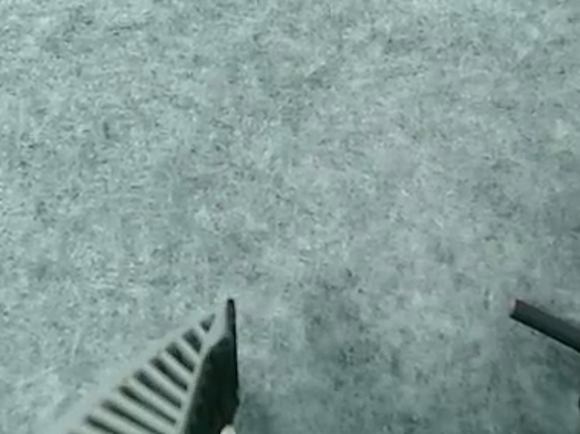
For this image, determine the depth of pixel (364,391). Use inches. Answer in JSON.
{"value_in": 6.5}
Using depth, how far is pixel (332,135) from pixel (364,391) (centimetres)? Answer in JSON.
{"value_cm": 7.2}
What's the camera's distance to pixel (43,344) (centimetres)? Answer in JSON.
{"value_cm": 17.6}
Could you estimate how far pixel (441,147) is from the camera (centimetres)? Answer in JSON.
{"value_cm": 19.2}
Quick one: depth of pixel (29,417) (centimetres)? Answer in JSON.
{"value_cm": 16.9}
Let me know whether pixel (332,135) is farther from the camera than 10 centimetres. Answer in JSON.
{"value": true}
